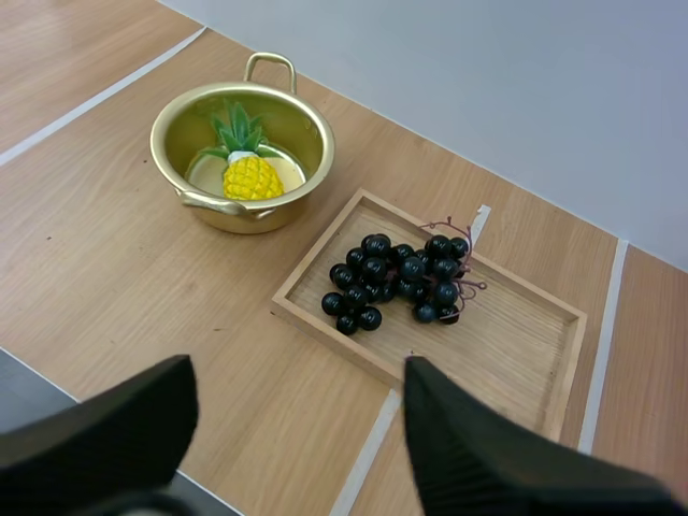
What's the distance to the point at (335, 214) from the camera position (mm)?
That's 445 mm.

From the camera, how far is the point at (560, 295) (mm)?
I'd estimate 438 mm.

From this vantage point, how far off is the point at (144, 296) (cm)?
That's 36.3 cm.

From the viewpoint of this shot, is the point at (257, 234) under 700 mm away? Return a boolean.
True

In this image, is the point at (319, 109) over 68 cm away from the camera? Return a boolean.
False

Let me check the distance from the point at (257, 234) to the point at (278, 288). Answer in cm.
Close to 6.3 cm.

